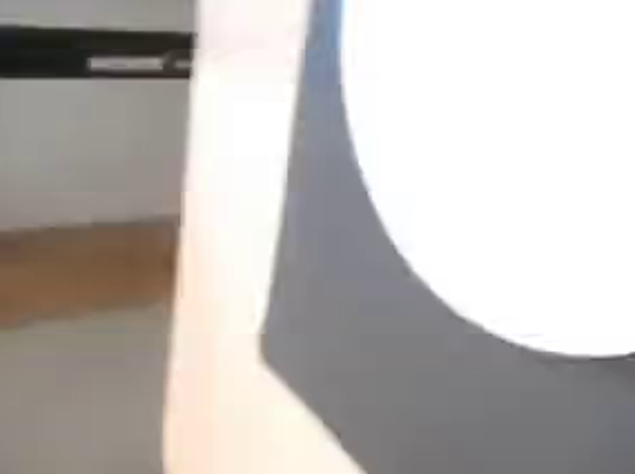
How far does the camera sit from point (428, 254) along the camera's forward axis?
0.947ft

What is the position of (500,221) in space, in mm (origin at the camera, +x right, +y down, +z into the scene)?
(60, -5, 265)

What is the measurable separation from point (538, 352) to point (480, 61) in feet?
0.321

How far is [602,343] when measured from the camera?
23.7 centimetres

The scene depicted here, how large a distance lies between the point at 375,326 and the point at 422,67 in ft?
0.348

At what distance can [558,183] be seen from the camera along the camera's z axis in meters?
0.248

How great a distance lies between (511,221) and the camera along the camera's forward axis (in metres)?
0.261

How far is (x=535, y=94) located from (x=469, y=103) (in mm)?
25

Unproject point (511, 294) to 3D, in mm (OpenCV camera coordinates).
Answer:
(64, 20, 263)

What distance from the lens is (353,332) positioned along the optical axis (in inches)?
13.26

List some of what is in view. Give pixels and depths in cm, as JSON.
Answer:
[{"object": "dish", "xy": [616, 30], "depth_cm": 23.0}]

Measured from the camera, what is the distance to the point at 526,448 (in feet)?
0.895

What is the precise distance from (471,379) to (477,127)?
0.298ft

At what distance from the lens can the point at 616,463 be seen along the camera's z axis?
0.247 meters

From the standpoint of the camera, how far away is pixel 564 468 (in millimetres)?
262
